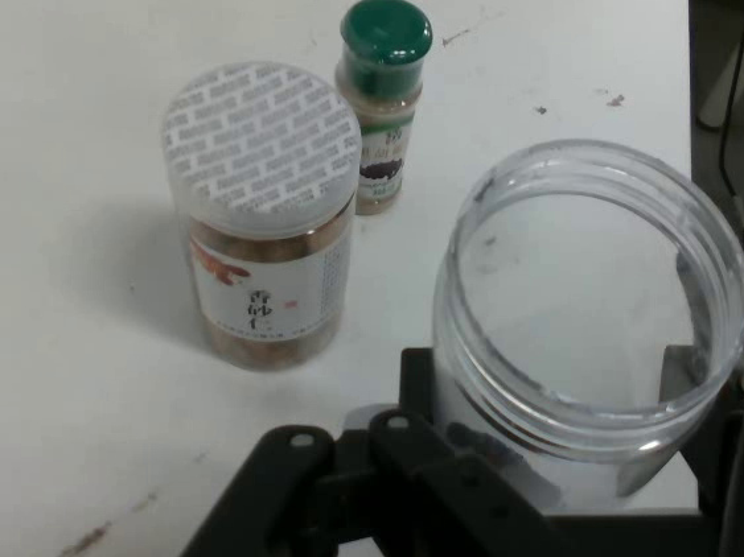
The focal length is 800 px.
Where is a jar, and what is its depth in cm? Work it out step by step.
Pixel: (262, 140)
Opposite edges: (181, 230), (351, 198)
Size in pixels = √((351 - 181)² + (230 - 198)²) = 173 px
Real size ≈ 5.9 cm
Depth = focal length · real size / size in pixels = 800 · 5.9 / 173 = 27.3 cm
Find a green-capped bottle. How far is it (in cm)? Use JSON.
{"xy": [386, 32], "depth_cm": 31.6}
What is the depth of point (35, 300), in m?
0.35
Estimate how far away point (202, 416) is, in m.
0.33
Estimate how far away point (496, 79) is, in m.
0.46
